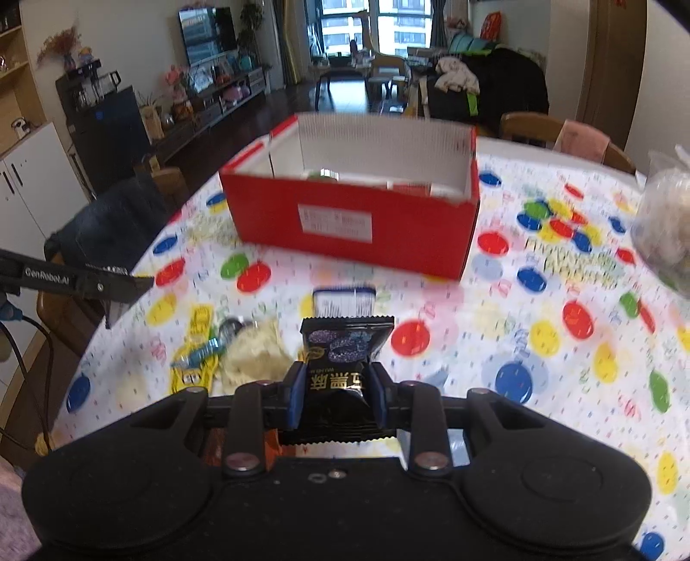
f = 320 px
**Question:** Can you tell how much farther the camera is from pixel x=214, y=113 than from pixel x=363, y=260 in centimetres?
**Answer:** Approx. 239.0 centimetres.

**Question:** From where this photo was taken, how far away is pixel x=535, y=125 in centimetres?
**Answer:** Approx. 69.8 centimetres.

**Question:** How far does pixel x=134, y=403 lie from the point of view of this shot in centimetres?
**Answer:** Approx. 26.4 centimetres.

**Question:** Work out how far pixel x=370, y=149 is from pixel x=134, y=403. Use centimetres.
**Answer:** Approx. 46.6 centimetres.

